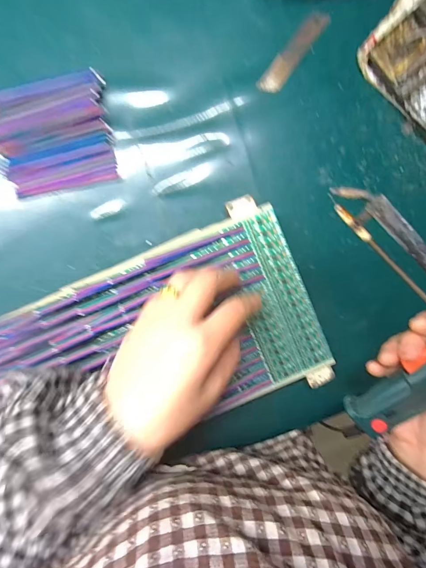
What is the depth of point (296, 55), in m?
0.322
